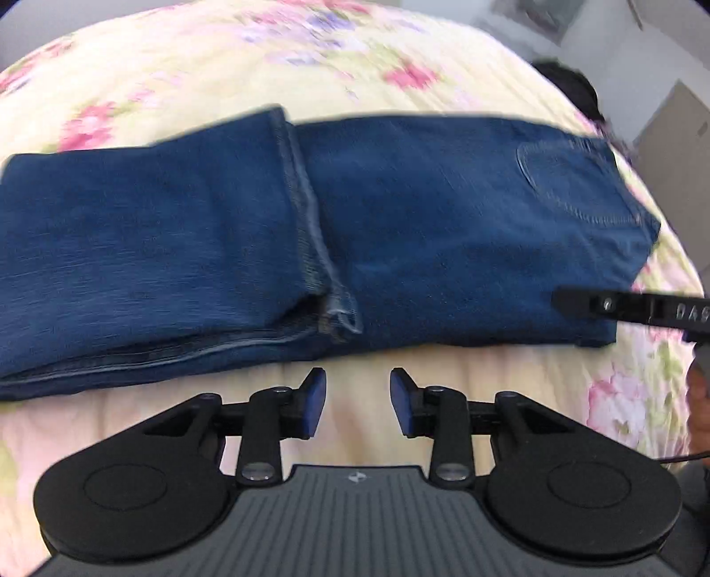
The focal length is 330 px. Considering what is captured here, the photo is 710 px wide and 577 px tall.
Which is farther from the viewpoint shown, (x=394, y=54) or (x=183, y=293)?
(x=394, y=54)

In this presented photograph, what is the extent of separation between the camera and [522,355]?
215 millimetres

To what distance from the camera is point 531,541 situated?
3.8 centimetres

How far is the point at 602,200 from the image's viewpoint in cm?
30.8

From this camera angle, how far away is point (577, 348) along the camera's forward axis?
0.225 meters

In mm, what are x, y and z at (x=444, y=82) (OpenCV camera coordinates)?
(132, -319, 407)

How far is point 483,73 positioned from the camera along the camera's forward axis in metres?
0.483

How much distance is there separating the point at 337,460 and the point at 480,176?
0.265 m

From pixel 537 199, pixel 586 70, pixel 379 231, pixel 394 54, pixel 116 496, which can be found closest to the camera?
pixel 116 496

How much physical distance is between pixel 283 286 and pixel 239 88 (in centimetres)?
29.6

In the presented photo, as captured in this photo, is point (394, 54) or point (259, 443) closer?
point (259, 443)

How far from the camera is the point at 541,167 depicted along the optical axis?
31.1cm

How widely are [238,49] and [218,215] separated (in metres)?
0.390

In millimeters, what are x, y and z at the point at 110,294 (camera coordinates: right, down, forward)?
(-126, -1, 136)

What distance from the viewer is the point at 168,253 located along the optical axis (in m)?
0.154

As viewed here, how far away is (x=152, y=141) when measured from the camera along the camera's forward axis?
0.796 ft

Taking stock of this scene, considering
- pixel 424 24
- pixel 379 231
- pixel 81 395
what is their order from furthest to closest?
pixel 424 24 → pixel 379 231 → pixel 81 395

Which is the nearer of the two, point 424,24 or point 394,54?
point 394,54

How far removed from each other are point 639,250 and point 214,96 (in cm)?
51.6

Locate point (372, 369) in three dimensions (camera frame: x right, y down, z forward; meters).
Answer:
(0.009, 0.042, 0.188)

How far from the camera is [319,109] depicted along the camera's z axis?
1.020 feet

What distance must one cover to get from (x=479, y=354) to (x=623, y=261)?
0.206m

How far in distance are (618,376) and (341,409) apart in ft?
0.790
